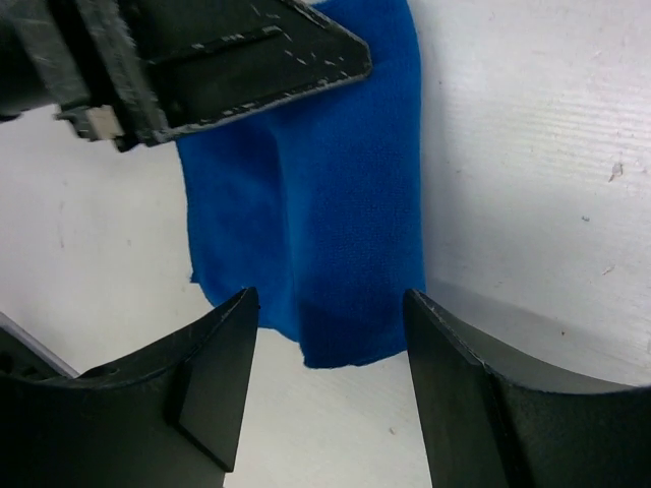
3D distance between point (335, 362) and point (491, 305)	7.5 cm
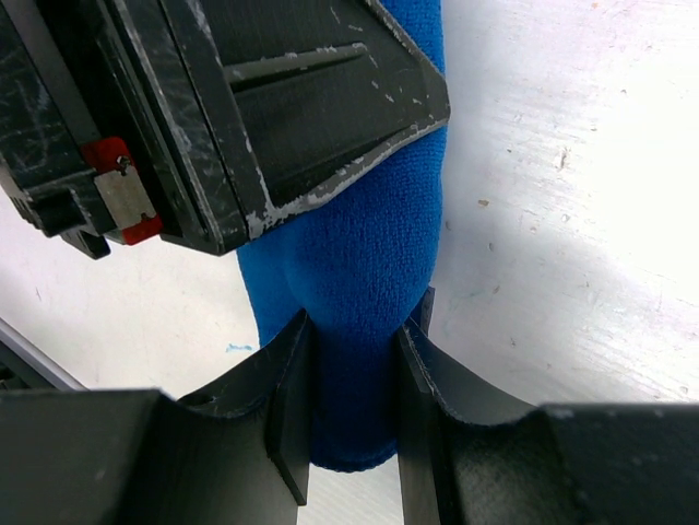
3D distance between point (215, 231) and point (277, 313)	7.9 cm
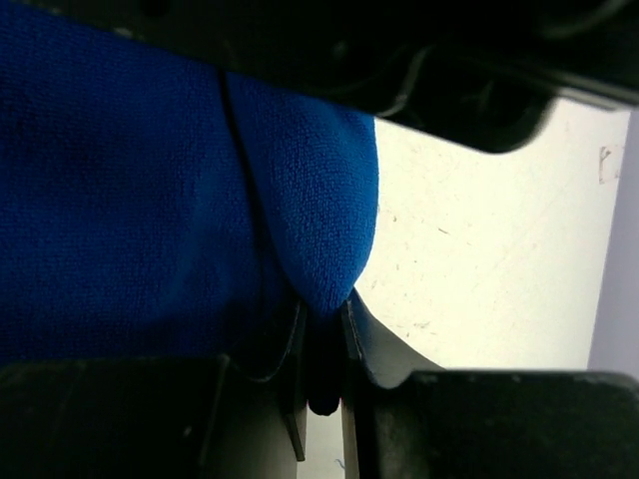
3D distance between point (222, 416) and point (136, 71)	10.0 cm
